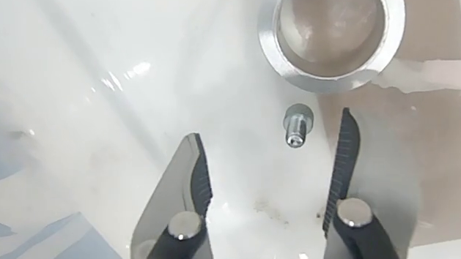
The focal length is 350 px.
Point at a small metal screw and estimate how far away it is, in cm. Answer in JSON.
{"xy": [299, 119], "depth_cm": 15.3}
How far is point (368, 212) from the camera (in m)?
0.091
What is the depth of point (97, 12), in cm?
14.0
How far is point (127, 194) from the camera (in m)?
0.188
